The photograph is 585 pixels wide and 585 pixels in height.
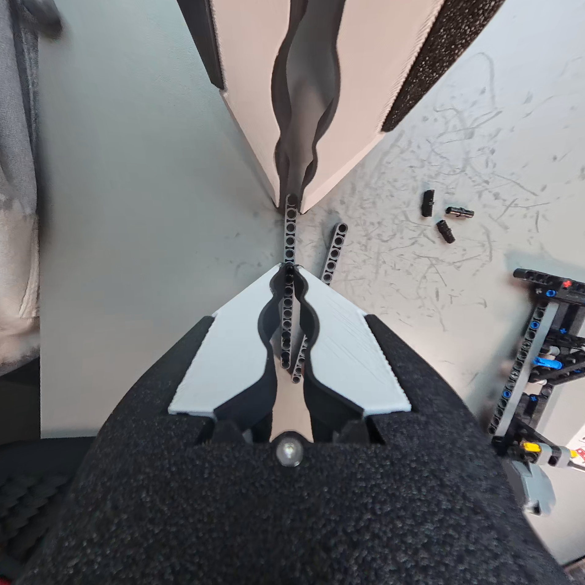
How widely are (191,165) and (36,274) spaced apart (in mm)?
121

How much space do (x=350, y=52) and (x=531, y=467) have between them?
0.893ft

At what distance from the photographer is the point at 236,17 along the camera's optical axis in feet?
0.240

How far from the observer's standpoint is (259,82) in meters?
0.087

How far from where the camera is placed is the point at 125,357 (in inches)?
7.03

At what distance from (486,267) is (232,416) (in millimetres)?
192

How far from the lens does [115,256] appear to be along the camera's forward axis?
0.157 m

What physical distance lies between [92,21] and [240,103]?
102 mm

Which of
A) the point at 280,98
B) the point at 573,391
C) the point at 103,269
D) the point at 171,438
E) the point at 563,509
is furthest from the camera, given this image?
the point at 563,509

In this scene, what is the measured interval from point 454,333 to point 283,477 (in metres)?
0.187

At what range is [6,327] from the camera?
0.563ft

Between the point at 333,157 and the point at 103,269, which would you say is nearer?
the point at 333,157

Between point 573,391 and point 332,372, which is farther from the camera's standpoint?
point 573,391

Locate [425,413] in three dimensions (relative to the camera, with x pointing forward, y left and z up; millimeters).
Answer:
(63, -34, -31)

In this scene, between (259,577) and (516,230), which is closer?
(259,577)

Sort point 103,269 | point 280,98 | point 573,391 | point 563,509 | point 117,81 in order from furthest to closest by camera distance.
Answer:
point 563,509 → point 573,391 → point 103,269 → point 117,81 → point 280,98

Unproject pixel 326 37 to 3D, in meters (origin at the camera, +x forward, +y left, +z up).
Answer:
(0.128, -0.018, 0.132)

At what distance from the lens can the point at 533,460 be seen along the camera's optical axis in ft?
0.559

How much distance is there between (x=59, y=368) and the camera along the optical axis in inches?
7.01

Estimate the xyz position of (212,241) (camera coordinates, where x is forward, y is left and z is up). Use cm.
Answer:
(15.7, 5.1, 3.3)

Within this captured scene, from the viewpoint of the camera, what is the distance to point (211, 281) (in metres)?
0.165

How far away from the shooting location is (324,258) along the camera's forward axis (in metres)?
0.165

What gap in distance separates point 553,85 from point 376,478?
222 mm
